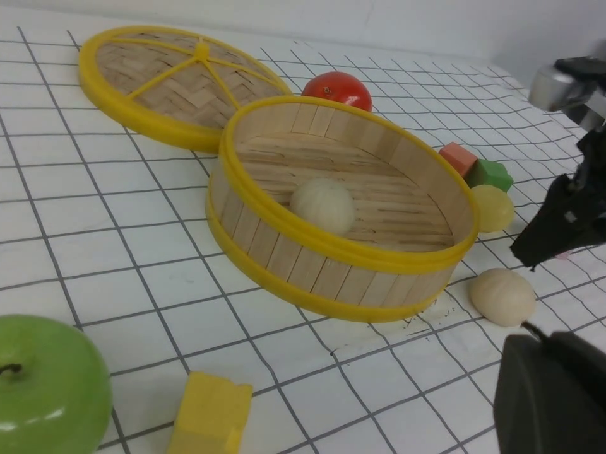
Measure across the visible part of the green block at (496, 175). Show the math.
Actual size ~ 4.5 cm
Endpoints: (469, 172), (512, 178)
Size in pixels = sqrt((512 - 469)**2 + (178 - 172)**2) = 43 px
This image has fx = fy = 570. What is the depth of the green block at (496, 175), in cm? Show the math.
Depth = focal length * actual size / size in pixels = 570 * 4.5 / 43 = 59.7 cm
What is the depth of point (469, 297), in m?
0.491
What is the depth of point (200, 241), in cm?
42.5
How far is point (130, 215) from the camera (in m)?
0.418
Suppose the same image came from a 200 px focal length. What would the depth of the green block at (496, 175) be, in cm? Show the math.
Depth = focal length * actual size / size in pixels = 200 * 4.5 / 43 = 20.9 cm
